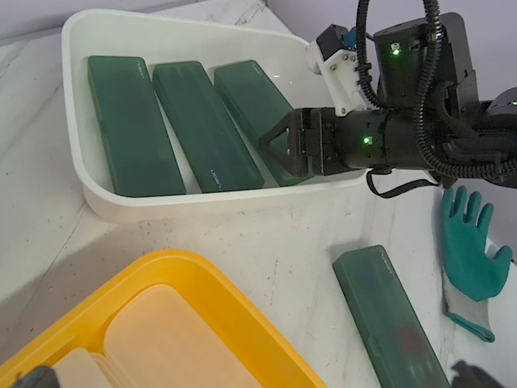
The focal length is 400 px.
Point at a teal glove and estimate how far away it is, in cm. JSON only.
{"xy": [476, 274], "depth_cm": 55.6}
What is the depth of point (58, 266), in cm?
36.5
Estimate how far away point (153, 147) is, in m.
0.439
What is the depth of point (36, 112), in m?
0.440
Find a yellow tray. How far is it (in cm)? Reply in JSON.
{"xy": [180, 269], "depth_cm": 34.5}
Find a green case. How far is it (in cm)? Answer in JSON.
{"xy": [398, 347], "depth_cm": 43.0}
